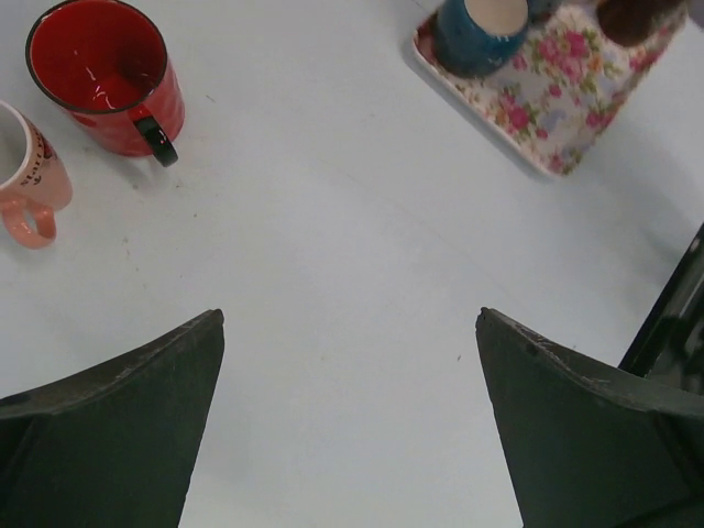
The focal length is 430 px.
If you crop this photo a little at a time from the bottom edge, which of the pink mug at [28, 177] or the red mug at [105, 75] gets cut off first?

the pink mug

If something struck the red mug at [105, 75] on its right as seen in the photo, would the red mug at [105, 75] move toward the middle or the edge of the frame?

the edge

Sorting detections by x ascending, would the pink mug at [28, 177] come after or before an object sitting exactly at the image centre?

before

